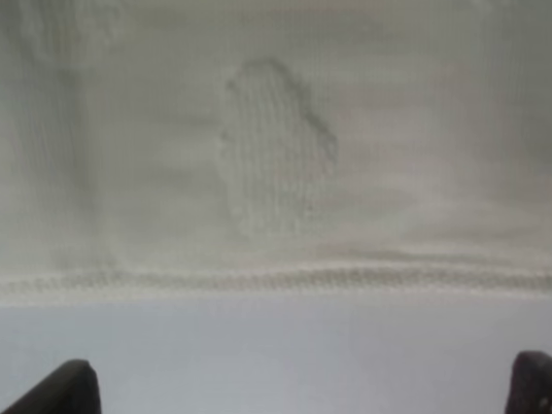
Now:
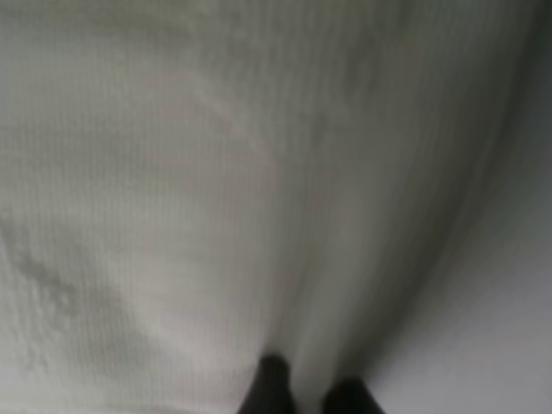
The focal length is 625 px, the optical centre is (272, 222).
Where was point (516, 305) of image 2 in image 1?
out of view
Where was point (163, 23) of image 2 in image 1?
out of view
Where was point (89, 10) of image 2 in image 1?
out of view
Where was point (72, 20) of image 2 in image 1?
out of view
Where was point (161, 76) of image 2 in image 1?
out of view
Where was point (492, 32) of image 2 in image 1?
out of view
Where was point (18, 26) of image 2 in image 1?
out of view
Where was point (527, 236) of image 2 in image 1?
out of view
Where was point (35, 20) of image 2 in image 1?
out of view
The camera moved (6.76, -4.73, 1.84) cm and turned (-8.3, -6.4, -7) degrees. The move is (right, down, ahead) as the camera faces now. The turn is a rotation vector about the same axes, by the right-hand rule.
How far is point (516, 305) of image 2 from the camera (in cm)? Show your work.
In image 1: out of view, so can't triangulate
Depth ≈ 11.3 cm
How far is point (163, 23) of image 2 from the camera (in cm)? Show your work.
In image 1: out of view, so can't triangulate
Depth ≈ 9.2 cm
